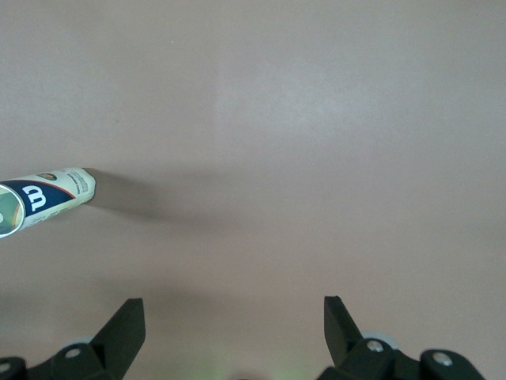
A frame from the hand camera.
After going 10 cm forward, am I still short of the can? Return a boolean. true
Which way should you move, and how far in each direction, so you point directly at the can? left 30.3 cm, then up 1.6 cm
